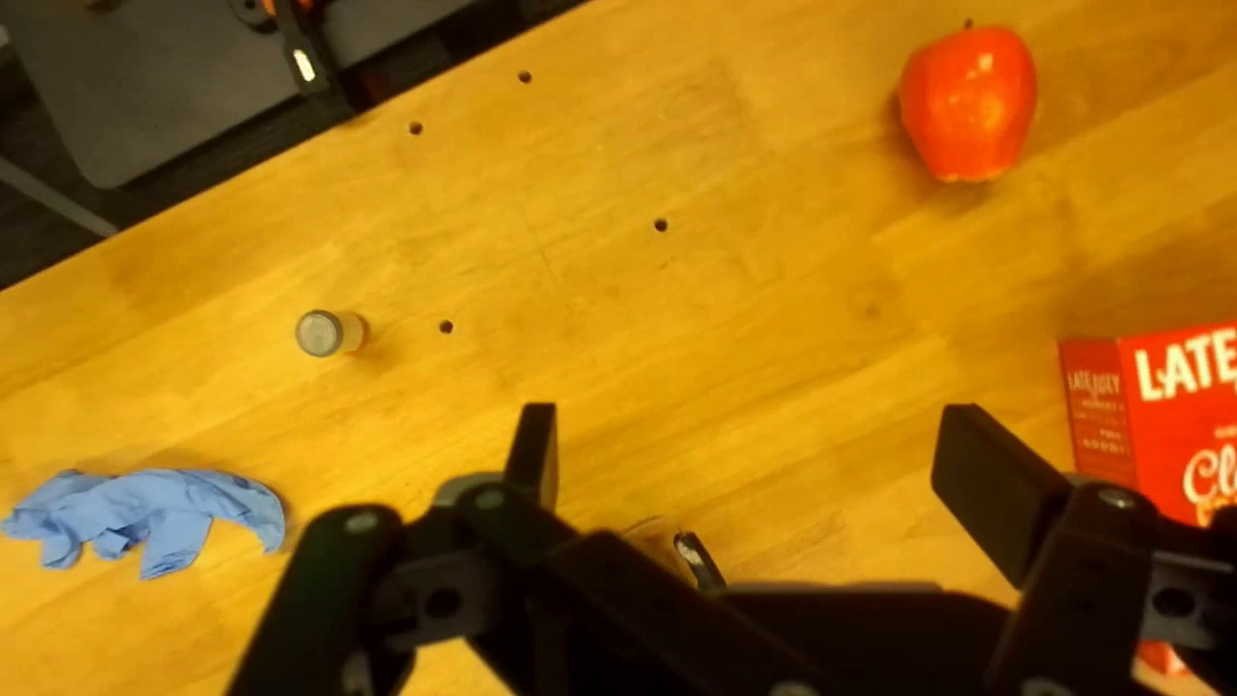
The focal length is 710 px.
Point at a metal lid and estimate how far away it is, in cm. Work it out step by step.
Pixel: (320, 330)
Endpoints: (296, 333), (343, 333)
Apparent span = 343 − 296 = 47 px
Physical span ≈ 2.8 cm
Distance = focal length × physical span ÷ apparent span = 710 × 2.8 ÷ 47 = 42.3 cm
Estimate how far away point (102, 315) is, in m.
0.478
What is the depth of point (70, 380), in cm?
47.9
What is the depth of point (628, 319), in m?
0.474
